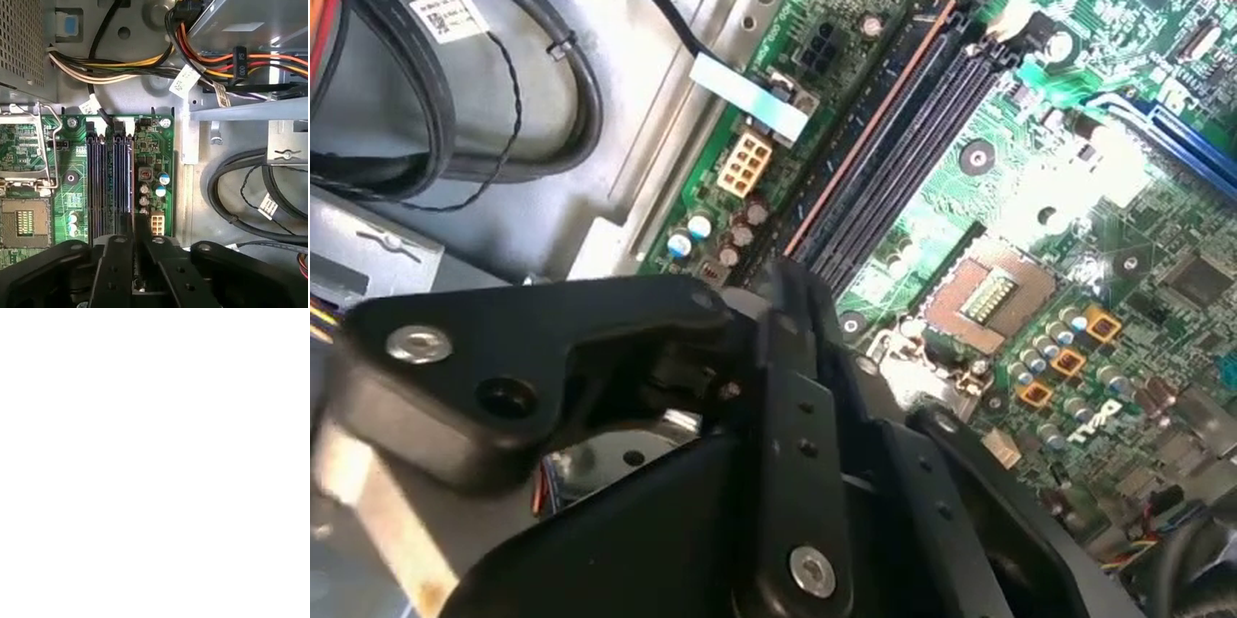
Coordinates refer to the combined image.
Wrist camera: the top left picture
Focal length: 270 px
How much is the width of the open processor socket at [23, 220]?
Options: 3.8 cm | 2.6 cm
3.8 cm
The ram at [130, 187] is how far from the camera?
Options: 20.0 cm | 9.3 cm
20.0 cm
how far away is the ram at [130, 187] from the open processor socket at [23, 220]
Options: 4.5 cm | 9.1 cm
9.1 cm
